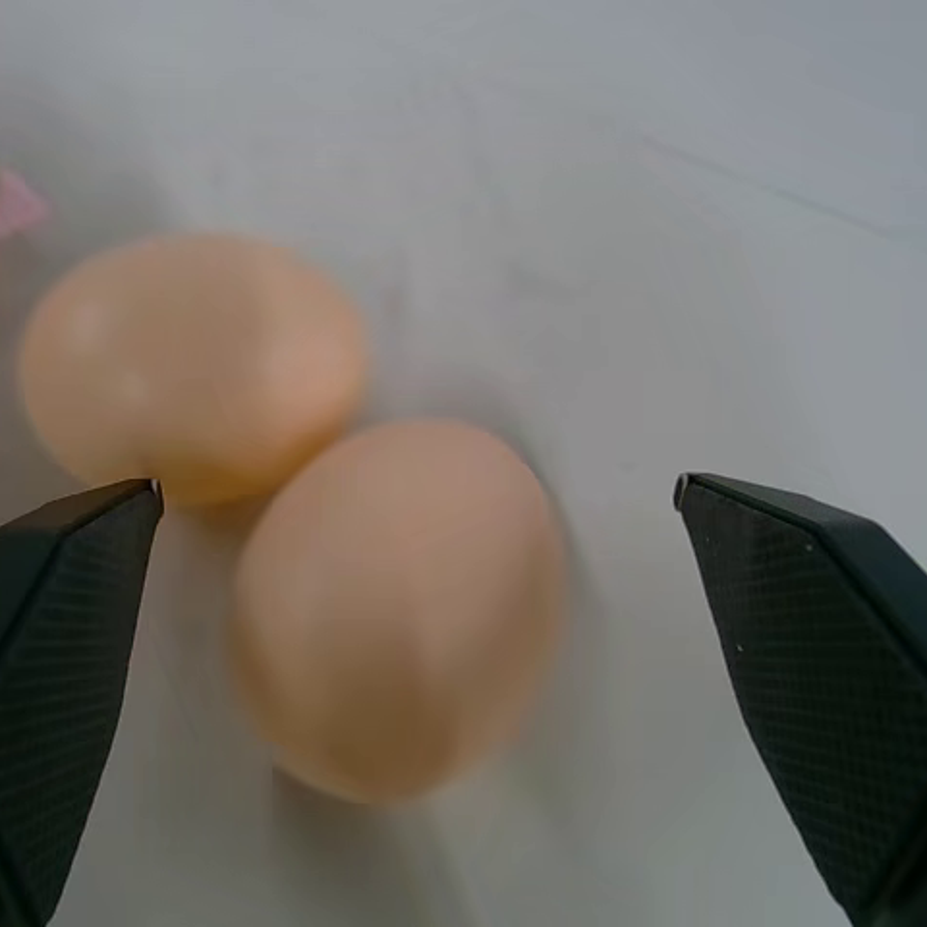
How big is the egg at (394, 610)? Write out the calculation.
True size ≈ 5.2 cm
Endpoints: (244, 703), (552, 514)
Size in pixels = √((552 - 244)² + (703 - 514)²) = 361 px
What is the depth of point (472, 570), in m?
0.102
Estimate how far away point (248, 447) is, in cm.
11.0
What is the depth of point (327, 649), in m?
0.094
